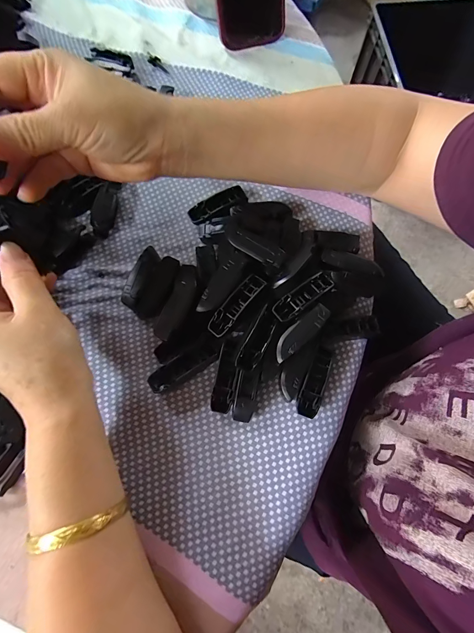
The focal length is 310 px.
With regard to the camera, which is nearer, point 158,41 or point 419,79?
point 158,41

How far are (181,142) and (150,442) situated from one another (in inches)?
8.30

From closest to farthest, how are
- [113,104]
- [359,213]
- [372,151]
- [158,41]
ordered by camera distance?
[113,104]
[372,151]
[359,213]
[158,41]

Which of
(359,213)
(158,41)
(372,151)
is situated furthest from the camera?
(158,41)

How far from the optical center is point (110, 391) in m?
0.244

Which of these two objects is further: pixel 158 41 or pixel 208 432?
pixel 158 41

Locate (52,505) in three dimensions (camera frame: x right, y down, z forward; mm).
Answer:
(-98, 100, 164)

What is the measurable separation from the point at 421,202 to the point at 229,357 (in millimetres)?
209

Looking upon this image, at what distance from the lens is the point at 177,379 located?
0.239m

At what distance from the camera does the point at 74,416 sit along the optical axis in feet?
0.586

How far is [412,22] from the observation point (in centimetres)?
112.9

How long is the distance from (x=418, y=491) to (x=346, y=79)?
1.875 meters

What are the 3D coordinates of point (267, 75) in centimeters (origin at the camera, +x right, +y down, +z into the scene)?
(3.4, -26.8, 34.8)

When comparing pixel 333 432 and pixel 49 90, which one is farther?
pixel 333 432

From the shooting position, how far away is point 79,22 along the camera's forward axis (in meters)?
0.372

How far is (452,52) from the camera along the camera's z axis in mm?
1092

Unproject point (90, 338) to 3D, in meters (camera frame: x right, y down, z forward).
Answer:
(-0.121, 0.018, 0.257)

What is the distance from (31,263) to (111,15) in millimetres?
365

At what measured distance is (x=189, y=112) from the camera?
198mm

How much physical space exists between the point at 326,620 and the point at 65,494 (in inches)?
41.72

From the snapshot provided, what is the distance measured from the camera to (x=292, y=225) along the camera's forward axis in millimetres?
276

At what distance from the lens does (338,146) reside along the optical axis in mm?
245

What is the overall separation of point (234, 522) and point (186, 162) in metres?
0.253
